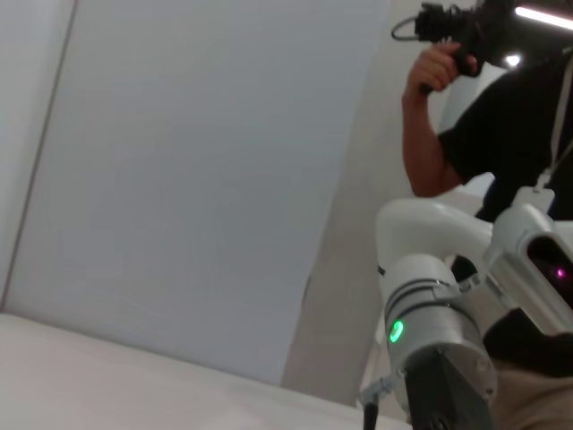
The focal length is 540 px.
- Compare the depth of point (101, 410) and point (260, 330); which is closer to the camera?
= point (101, 410)
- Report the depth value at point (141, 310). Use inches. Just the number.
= 30.2
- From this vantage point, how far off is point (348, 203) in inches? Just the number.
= 42.2
